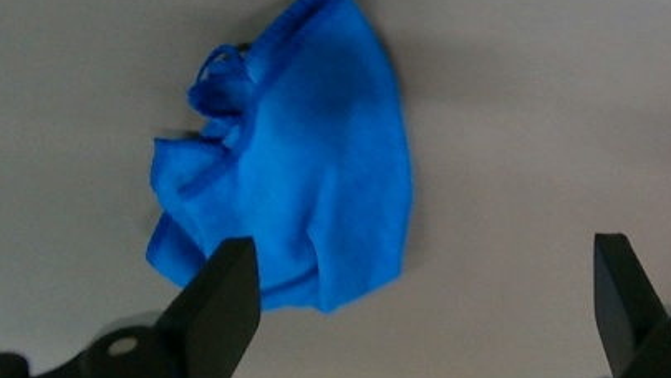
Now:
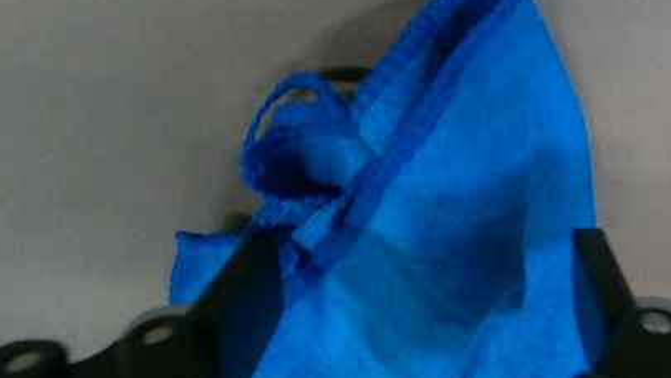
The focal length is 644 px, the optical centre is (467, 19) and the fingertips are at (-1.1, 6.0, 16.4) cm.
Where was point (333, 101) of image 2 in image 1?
[238, 60]
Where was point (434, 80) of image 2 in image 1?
[287, 46]
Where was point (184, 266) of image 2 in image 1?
[159, 160]
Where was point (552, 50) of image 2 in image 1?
[369, 31]
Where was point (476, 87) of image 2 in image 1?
[314, 50]
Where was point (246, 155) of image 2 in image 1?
[189, 87]
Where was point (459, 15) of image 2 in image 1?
[310, 11]
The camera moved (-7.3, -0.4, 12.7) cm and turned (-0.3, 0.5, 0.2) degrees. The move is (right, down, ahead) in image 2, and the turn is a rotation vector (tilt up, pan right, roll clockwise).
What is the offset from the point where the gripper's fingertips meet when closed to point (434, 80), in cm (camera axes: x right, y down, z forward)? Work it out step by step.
Match in image 1: (287, 46)
Lens distortion: small
Corrected for the turn = (287, 46) rotated by (0.3, -0.5, -0.2) degrees = (281, 43)
Shift in x = 281 - 434 = -153 px
Pixels from centre = 281 - 467 = -186 px
Depth = (focal length * move right - pixels from centre * move ahead) / shift = (644 * (-7.3) - (-186) * 12.7) / (-153) = (-4701.2 - (-2362.2)) / (-153) = -2339 / (-153) = 15.3 cm
Right of the camera = (x - centre x) * depth / focal length = (434 - 467) * 15.3 / 644 = -0.8 cm
Down from the camera = (y - centre y) * depth / focal length = (80 - 19) * 15.3 / 644 = 1.4 cm
Offset = (right, down, depth) - fingertips = (-0.8, 1.4, 15.3) - (-1.1, 6.0, 16.4) = (0.3, -4.6, -1.1) cm
Between the fingers? no
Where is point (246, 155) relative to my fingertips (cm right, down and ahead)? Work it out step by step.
Match in image 1: (189, 87)
Lens distortion: small
Corrected for the turn = (189, 87) rotated by (0.3, -0.5, -0.2) degrees = (183, 85)
Shift in y = 85 - 155 = -70 px
Pixels from centre = 85 - 19 = 66 px
Depth = (focal length * move down - pixels from centre * move ahead) / shift = (644 * (-0.4) - 66 * 12.7) / (-70) = (-257.6 - 838.2) / (-70) = -1095.8 / (-70) = 15.7 cm
Right of the camera = (x - centre x) * depth / focal length = (246 - 467) * 15.7 / 644 = -5.4 cm
Down from the camera = (y - centre y) * depth / focal length = (155 - 19) * 15.7 / 644 = 3.3 cm
Offset = (right, down, depth) - fingertips = (-5.4, 3.3, 15.7) - (-1.1, 6.0, 16.4) = (-4.3, -2.7, -0.7) cm
Between the fingers? no
